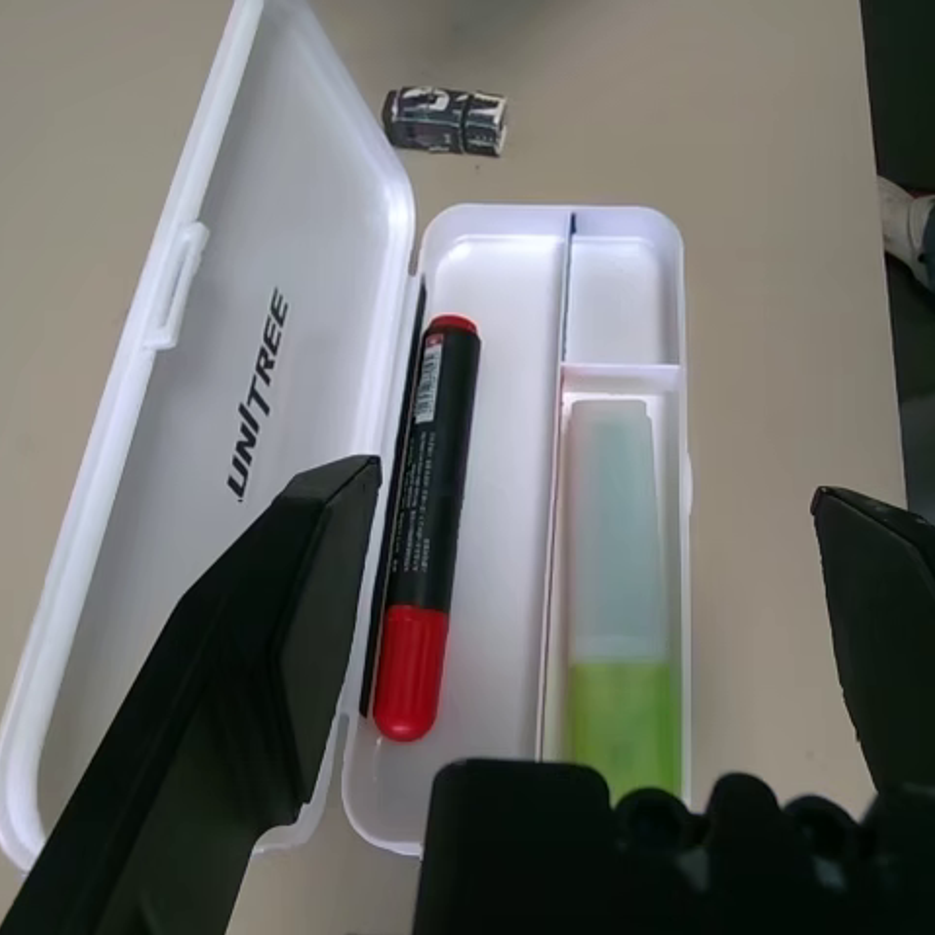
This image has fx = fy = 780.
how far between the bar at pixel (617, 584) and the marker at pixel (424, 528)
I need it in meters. 0.056
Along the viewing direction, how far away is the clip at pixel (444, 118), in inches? 11.2
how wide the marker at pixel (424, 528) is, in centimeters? 1.9
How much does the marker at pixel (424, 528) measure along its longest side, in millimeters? 126
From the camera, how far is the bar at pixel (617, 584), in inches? 8.5
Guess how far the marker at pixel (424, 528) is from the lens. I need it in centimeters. 21.7
